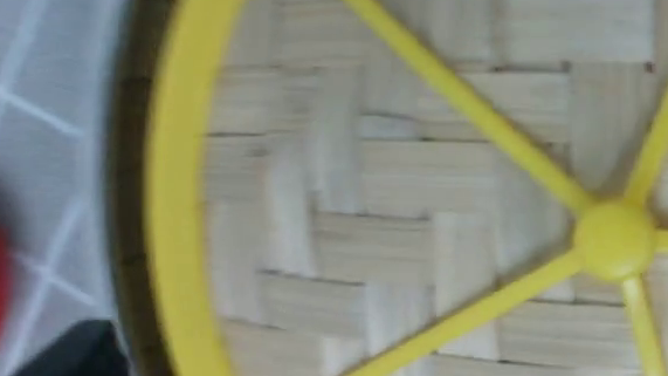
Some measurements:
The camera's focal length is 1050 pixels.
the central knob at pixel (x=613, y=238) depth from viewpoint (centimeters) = 19.4
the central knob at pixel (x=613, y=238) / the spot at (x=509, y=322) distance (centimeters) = 2.9
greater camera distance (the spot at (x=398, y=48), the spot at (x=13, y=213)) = spot at (x=13, y=213)
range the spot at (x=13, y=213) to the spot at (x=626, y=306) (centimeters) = 22.6
